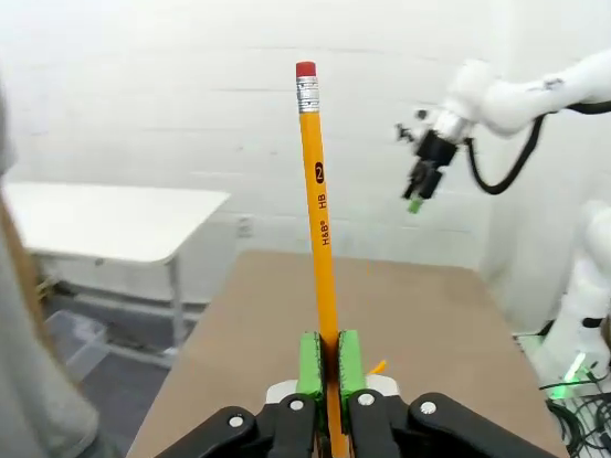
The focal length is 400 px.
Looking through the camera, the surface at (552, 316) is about 1.93 m away.
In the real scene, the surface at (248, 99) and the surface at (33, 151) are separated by 1.36 m, point to point.
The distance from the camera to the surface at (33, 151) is 1.96 m.
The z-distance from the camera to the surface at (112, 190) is 1.41 m.
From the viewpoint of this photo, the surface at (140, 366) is 1.77 m away.
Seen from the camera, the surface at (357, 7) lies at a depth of 1.55 m.
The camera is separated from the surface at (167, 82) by 1.76 m.
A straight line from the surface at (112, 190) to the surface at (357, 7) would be 1.27 m long.
